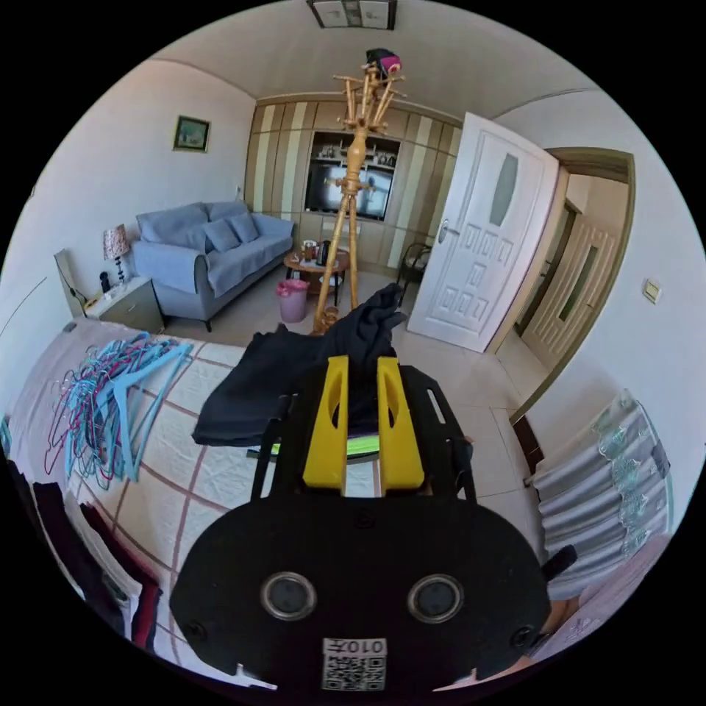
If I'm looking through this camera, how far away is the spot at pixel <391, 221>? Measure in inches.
128.5 inches
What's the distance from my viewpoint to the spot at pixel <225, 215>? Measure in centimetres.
220.1 centimetres
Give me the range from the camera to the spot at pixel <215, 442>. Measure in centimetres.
33.2 centimetres
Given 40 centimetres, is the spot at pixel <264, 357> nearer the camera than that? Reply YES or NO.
NO
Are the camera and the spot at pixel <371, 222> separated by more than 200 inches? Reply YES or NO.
NO
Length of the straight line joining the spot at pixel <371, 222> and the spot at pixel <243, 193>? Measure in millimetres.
2507 millimetres
